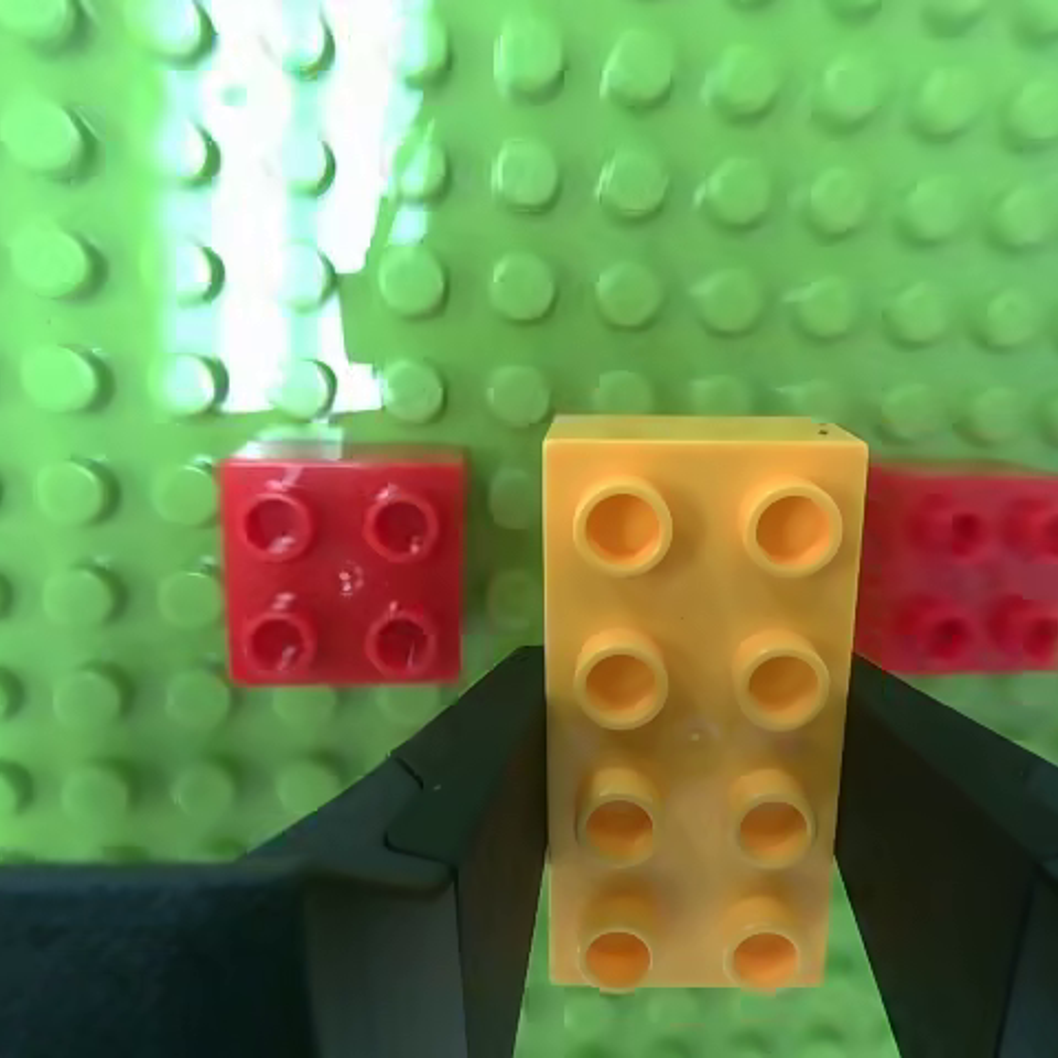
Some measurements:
- Measure the width of the red brick from the image.
- 3 cm wide.
- Measure the straight-line distance from the yellow brick at (x=702, y=684) to the red brick at (x=342, y=569).
- The distance is about 6 cm.
- Which has the larger distance to the camera, the green baseplate or the yellow brick?
- That would be the green baseplate.
